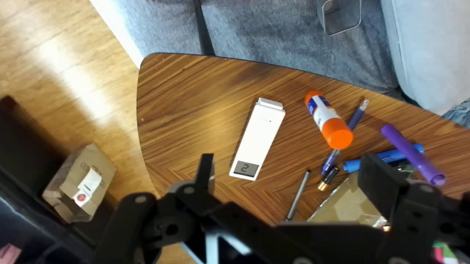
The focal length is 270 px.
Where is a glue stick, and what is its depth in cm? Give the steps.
Pixel: (336, 133)
Endpoints: (318, 126), (336, 113)
Size in the image = √((336 - 318)² + (126 - 113)²) = 22 px
Physical size ≈ 2.4 cm
Distance = focal length × physical size / size in the image = 270 × 2.4 / 22 = 29.5 cm
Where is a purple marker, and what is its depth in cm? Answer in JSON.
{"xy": [434, 176], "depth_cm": 31.1}
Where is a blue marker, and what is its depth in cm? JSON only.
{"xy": [390, 156], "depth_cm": 41.0}
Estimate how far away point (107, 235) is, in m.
0.088
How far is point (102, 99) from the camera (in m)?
1.378
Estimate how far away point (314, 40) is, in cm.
80.8
